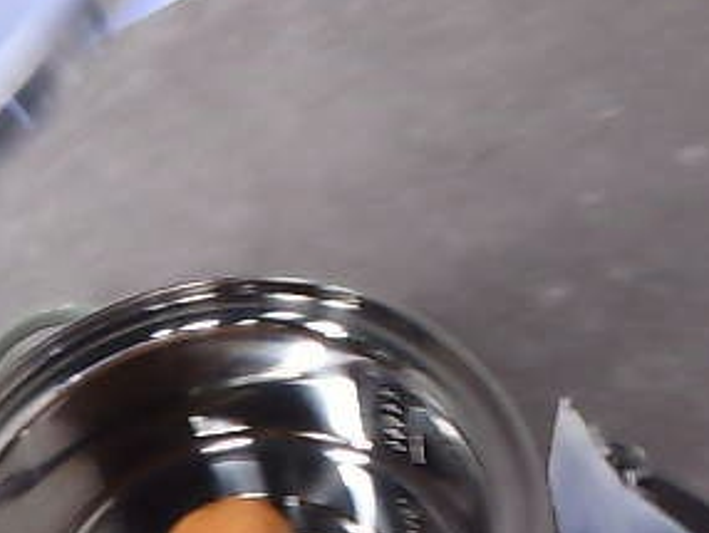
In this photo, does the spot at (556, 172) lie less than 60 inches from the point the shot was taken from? yep
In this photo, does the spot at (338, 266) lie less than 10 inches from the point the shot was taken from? nope
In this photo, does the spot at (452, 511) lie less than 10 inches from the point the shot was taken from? nope
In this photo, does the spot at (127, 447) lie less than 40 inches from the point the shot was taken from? yep
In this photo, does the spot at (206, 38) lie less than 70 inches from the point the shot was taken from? yep
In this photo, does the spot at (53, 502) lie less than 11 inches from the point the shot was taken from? nope
